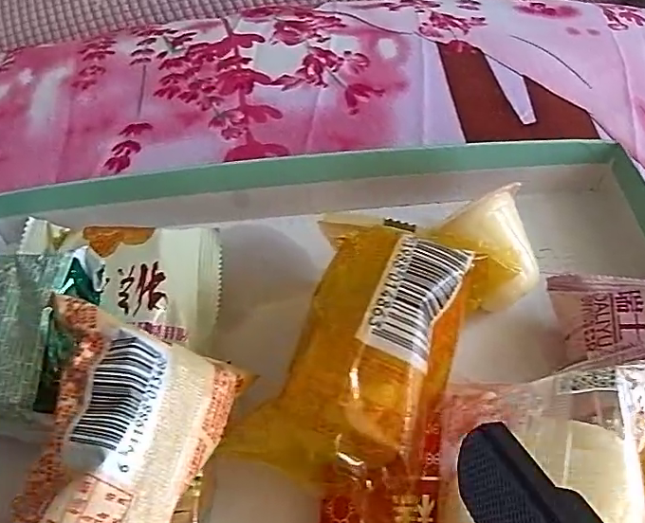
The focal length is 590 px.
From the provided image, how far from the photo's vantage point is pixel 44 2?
1.206 feet

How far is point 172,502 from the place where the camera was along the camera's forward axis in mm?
127

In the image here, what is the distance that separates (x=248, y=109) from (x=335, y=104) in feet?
0.145

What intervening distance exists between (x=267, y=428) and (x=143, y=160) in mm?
162

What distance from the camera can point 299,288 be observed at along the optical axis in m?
0.228

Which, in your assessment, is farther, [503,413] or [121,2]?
[121,2]

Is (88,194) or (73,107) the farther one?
(73,107)

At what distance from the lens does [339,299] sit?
172mm

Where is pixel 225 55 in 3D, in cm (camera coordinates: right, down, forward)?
(-5.1, -11.5, 30.7)

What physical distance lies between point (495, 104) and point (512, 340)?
0.135 meters

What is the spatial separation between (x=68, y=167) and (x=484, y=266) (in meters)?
0.199

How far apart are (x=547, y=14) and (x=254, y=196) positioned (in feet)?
0.807

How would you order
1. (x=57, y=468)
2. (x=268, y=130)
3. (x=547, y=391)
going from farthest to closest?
1. (x=268, y=130)
2. (x=547, y=391)
3. (x=57, y=468)

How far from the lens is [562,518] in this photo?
0.078 metres

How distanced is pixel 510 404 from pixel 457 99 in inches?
7.25

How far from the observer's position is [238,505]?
0.180 meters

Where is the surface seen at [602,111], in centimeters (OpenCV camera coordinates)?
(16.0, -8.1, 29.3)

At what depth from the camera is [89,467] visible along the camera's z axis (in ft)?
0.393

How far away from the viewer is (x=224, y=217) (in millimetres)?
243

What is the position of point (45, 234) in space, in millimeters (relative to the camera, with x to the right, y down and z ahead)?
(-116, -11, 227)

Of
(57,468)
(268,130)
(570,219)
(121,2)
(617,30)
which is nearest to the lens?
(57,468)

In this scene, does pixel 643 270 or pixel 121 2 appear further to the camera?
pixel 121 2

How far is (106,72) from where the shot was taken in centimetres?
30.3
